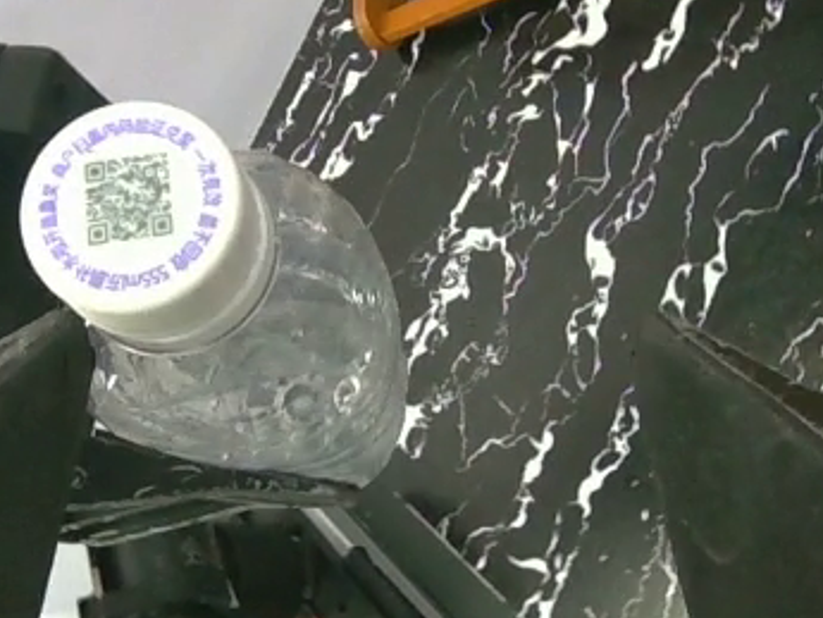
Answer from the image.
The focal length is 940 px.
Need depth of the bottle at (x=227, y=280) from the camera. In inches, please. Answer in JSON.

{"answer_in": 4.7}

How much is the width of the white cap at (x=149, y=232), in inches? Answer in JSON.

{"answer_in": 1.1}

The white cap at (x=149, y=232) is how far from the bottle at (x=227, y=280), in inches? Answer in JSON.

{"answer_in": 0.5}

